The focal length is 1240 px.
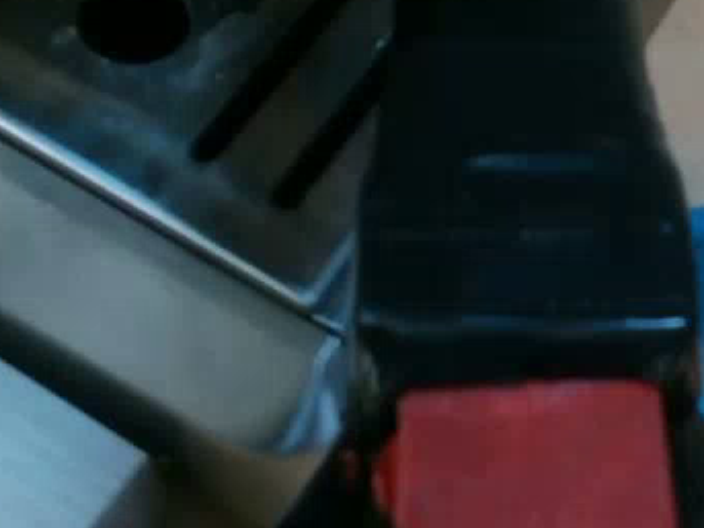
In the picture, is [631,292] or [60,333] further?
[60,333]

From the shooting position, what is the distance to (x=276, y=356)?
19.7 cm

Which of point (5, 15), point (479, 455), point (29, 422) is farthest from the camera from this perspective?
point (5, 15)

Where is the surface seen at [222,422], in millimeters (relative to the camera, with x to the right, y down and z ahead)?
(-20, 24, 195)

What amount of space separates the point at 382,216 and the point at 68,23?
0.455 ft

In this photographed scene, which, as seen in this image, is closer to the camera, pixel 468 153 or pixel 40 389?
pixel 468 153

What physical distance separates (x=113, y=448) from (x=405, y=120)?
0.351ft

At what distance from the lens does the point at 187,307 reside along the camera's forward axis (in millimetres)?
200

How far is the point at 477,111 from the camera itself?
0.101 metres

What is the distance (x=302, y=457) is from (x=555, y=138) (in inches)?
4.26

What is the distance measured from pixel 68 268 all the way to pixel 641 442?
13.2 centimetres

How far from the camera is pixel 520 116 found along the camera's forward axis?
0.101 meters

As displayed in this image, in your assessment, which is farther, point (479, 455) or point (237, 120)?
point (237, 120)

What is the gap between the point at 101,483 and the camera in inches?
7.47

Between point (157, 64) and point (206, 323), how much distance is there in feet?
0.157

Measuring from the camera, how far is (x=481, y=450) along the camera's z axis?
0.286 ft

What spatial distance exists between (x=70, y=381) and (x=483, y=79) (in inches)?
4.66

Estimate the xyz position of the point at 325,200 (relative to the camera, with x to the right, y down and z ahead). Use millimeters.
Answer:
(-4, -11, 207)

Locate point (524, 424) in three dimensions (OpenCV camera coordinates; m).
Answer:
(0.012, 0.011, 0.088)

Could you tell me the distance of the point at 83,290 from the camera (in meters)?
0.201

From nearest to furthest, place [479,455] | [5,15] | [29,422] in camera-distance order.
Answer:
[479,455] → [29,422] → [5,15]

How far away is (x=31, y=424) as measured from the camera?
0.634 ft

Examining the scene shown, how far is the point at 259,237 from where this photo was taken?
0.203 meters
